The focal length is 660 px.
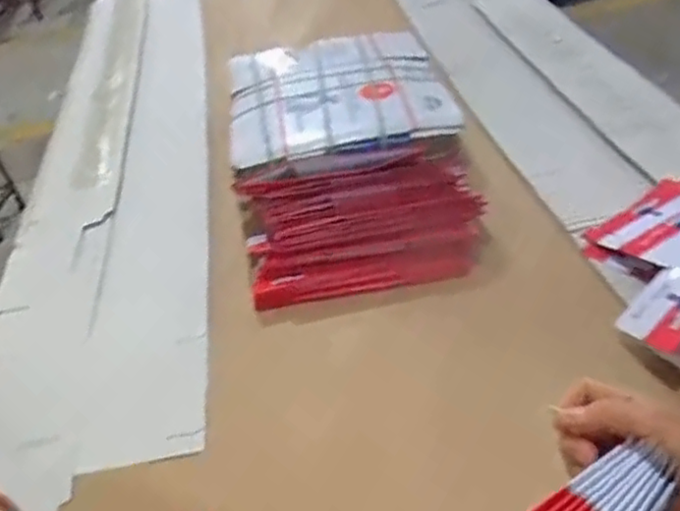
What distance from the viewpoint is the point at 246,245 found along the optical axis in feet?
3.75

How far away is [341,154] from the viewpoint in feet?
3.92

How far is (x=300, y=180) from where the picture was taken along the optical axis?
3.760 ft

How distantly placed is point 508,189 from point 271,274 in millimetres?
446

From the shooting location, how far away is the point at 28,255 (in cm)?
117.3

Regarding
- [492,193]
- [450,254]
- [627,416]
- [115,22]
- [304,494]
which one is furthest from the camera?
[115,22]

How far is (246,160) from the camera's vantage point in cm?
123.7

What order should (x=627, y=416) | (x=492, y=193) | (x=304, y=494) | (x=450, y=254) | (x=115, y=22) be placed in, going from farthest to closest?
(x=115, y=22) > (x=492, y=193) > (x=450, y=254) > (x=304, y=494) > (x=627, y=416)

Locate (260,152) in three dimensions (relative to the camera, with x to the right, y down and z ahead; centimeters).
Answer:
(-14.7, -19.1, 123.8)

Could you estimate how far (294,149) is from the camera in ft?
4.06

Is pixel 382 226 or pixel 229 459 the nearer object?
pixel 229 459

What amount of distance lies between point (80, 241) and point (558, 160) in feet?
3.34

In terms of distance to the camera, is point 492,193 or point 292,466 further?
point 492,193

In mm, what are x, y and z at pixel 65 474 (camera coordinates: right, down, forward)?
(-358, 285, 867)

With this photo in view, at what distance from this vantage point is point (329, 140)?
1227 mm

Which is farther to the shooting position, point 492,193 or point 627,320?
point 492,193

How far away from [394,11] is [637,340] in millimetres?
1314

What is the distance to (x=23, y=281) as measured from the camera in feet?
3.75

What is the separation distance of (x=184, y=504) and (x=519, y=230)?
0.64 m

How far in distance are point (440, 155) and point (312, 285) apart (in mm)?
339

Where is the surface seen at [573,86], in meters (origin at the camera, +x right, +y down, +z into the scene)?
(0.481, -0.347, 1.369)

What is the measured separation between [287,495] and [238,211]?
55.1 centimetres

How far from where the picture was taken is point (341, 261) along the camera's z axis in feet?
3.46
